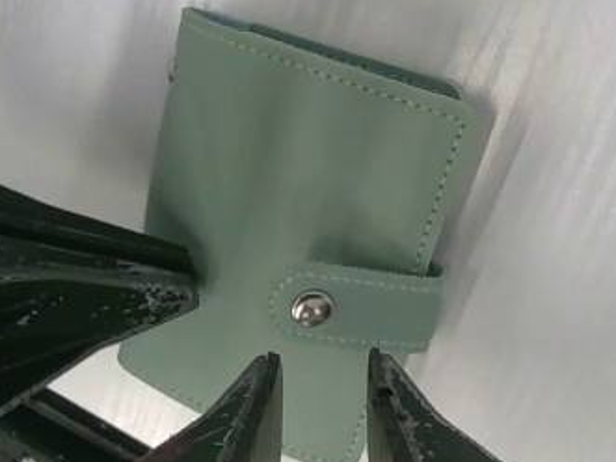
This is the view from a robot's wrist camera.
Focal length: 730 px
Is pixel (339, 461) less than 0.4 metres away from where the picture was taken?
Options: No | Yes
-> Yes
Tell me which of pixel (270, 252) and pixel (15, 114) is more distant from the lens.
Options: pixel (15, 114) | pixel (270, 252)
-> pixel (15, 114)
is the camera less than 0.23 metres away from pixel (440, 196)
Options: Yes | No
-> Yes
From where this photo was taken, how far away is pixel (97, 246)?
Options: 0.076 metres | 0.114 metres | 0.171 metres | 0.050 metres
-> 0.171 metres
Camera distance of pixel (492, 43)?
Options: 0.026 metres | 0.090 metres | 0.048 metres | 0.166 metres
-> 0.166 metres
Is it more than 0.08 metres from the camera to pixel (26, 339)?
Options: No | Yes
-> Yes
